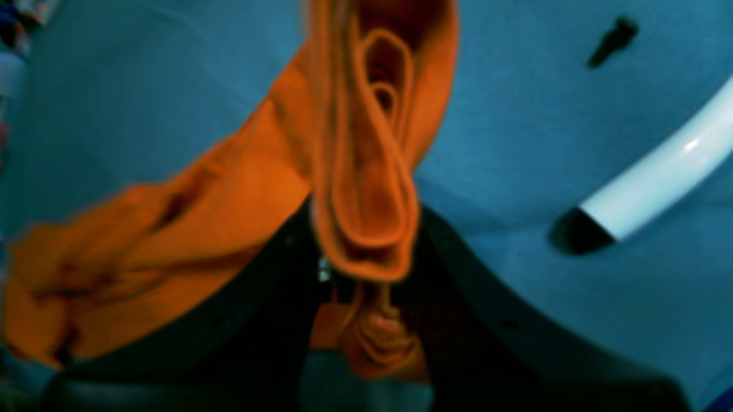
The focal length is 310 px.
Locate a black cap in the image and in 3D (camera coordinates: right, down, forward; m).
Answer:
(586, 233), at (0.088, 0.011, 0.125)

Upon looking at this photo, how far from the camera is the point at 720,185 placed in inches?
4.24

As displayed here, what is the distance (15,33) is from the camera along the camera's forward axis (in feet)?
1.45

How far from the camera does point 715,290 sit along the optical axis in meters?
0.11

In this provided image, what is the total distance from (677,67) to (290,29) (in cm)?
19.5

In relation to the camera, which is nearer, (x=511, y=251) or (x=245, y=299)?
(x=245, y=299)

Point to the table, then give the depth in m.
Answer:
(544, 103), 0.133 m

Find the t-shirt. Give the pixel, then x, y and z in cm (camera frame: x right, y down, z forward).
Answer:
(367,188), at (0.0, -0.6, 10.0)

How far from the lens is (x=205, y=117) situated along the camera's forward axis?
0.767ft

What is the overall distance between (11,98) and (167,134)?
1.295 ft

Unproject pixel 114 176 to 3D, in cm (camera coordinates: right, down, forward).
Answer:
(-23.3, -2.8, 28.7)

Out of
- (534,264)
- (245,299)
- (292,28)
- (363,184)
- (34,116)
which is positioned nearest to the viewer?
(245,299)

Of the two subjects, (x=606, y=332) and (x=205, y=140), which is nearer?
(x=606, y=332)

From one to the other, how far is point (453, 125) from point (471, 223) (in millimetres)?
47

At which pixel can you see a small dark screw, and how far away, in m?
[612, 34], 0.123 m

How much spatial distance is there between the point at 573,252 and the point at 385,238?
8.5 centimetres

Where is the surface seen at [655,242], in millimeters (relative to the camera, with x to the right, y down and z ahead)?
(108, 13, 116)

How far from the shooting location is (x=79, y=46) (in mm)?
338

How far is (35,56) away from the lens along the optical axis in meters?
0.40

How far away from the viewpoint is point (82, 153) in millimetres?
319

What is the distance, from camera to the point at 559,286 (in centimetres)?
12.9
